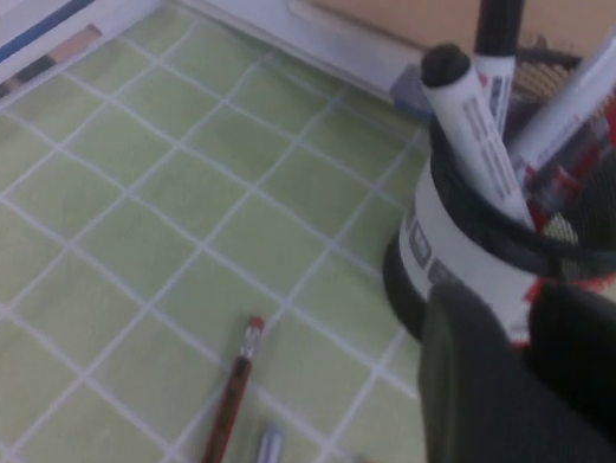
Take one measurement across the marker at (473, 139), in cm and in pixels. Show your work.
True size ≈ 1.6 cm
Edge pixels: (452, 148), (497, 131)
Apparent size = √((497 − 452)² + (148 − 131)²) = 48 px
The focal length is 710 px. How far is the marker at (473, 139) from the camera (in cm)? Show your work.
Distance = focal length × true size ÷ apparent size = 710 × 1.6 ÷ 48 = 23.7 cm
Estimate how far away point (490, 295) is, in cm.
26.9
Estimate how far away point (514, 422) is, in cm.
7.3
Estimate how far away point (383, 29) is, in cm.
38.7
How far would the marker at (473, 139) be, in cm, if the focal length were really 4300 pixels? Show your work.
Distance = focal length × true size ÷ apparent size = 4300 × 1.6 ÷ 48 = 143.3 cm
